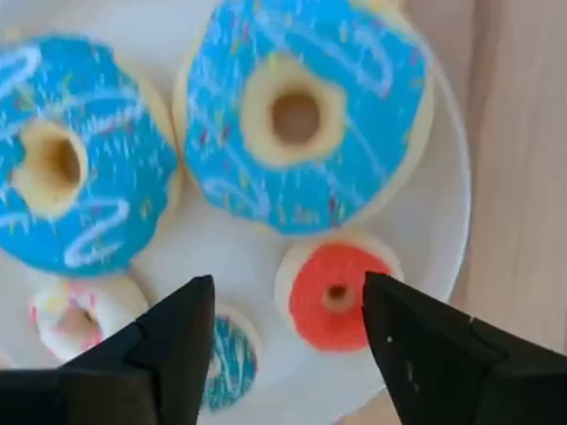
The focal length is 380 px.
Work out how far the small white donut at pixel (x=72, y=321) is from the white plate at pixel (x=222, y=260).
[A] 0.179 m
[B] 0.063 m
[C] 0.106 m
[D] 0.037 m
[B] 0.063 m
Work out how far the small blue donut at pixel (x=232, y=363) is from the spot at (x=118, y=250).
[A] 0.069 m
[B] 0.032 m
[A] 0.069 m
Work out how far the spot at (x=161, y=384) is from the spot at (x=327, y=334).
[A] 0.095 m
[B] 0.138 m
[C] 0.045 m
[D] 0.065 m
[A] 0.095 m
